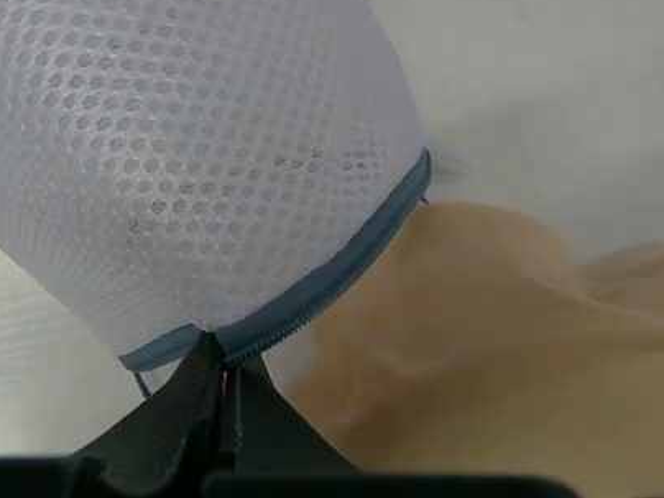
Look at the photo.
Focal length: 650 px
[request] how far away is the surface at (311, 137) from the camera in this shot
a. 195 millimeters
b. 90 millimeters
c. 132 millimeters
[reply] c.
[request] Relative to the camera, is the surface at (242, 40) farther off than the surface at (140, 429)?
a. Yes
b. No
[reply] a.
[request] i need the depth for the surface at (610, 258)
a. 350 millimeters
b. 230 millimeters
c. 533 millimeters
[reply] a.
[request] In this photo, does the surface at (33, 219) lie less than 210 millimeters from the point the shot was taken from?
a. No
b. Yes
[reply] b.
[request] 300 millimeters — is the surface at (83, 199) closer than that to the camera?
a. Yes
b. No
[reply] a.
